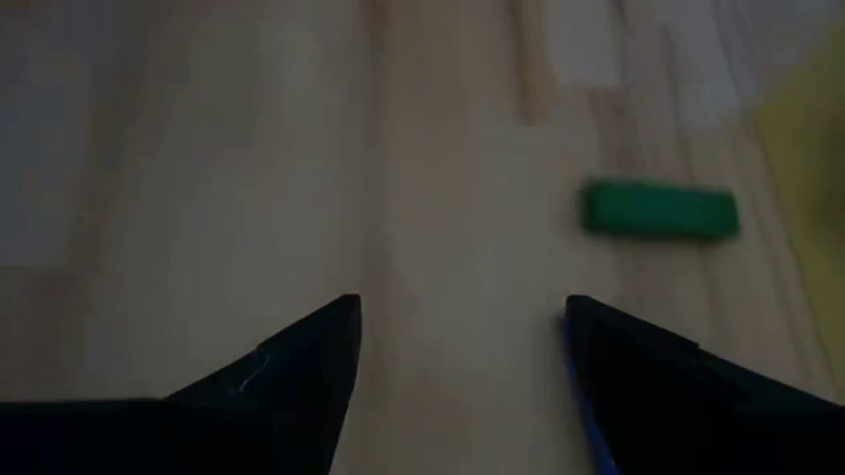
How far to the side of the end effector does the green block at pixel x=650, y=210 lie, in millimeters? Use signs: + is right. +99
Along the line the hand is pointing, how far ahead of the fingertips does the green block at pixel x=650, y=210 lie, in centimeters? 10.3
